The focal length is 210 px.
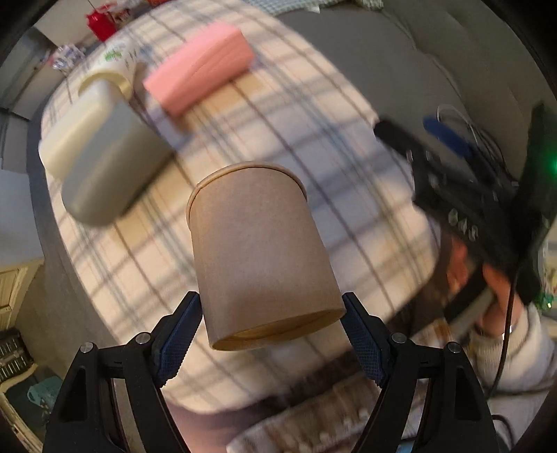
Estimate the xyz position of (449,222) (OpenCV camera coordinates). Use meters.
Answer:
(0.093, -0.008, 0.082)

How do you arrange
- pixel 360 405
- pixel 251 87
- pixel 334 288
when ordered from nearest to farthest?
pixel 334 288, pixel 251 87, pixel 360 405

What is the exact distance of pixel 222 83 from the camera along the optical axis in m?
0.179

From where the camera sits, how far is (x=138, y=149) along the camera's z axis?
125 mm

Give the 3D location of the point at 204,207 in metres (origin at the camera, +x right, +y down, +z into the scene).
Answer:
(-0.036, -0.017, 0.113)

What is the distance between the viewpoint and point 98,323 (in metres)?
0.183

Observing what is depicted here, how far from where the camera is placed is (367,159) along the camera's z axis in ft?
0.621

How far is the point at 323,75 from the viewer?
0.600 ft

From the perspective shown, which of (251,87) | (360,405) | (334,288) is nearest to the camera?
(334,288)

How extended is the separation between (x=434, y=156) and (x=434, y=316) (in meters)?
0.215

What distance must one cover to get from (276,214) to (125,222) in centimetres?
17.0

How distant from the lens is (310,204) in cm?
18.9

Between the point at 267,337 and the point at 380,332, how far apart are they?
0.224 ft

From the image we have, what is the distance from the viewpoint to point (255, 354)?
0.193m

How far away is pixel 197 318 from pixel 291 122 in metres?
0.184

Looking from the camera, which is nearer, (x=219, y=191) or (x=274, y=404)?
(x=219, y=191)

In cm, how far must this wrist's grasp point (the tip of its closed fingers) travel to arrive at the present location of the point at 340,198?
11.5

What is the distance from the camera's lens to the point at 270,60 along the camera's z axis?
18.0 centimetres

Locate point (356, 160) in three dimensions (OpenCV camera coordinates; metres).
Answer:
(0.085, -0.076, 0.189)

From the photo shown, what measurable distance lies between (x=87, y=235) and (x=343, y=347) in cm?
31.0

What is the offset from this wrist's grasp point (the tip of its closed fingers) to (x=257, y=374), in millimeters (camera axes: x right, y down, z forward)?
(-14, 109, 64)

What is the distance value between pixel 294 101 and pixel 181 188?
0.141m

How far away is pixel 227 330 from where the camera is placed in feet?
0.267

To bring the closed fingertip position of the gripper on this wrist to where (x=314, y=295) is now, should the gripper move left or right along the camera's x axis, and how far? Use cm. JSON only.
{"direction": "right", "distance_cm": 1.8}

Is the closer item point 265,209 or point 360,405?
point 265,209

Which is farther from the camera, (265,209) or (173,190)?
(173,190)

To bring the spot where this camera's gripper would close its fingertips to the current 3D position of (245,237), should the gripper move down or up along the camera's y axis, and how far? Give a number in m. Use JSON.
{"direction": "up", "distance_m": 0.035}
